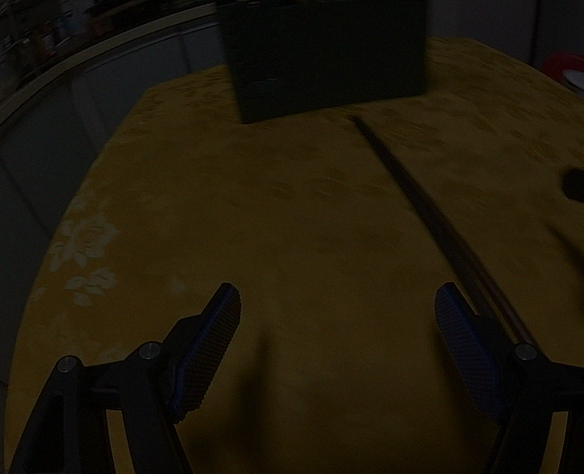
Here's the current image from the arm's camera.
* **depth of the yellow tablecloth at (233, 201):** 22.5 centimetres
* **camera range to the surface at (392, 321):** 14.3 centimetres
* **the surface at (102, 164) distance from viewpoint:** 31.6 centimetres
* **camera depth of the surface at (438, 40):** 46.5 centimetres
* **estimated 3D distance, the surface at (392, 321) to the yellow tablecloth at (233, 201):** 13.8 centimetres
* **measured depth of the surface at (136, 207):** 24.4 centimetres
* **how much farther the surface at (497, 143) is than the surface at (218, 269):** 3.7 centimetres
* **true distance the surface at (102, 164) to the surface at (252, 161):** 20.2 centimetres
